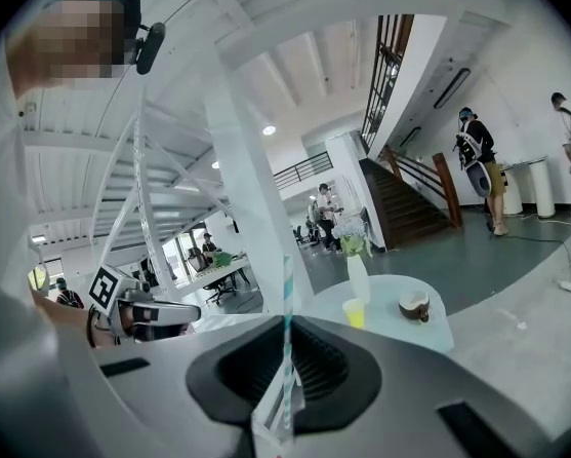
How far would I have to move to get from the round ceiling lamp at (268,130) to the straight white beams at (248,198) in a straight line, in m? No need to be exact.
I'd say 5.1 m.
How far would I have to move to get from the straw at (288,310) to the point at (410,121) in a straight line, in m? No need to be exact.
I'd say 4.6 m.
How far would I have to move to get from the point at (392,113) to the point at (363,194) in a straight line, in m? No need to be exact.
I'd say 2.1 m.
